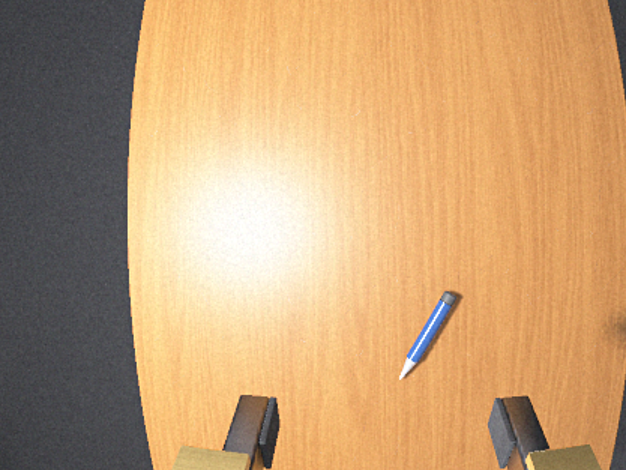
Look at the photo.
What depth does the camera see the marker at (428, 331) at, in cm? 38.3 centimetres
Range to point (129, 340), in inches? 52.6 inches
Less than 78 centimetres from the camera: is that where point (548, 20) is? yep
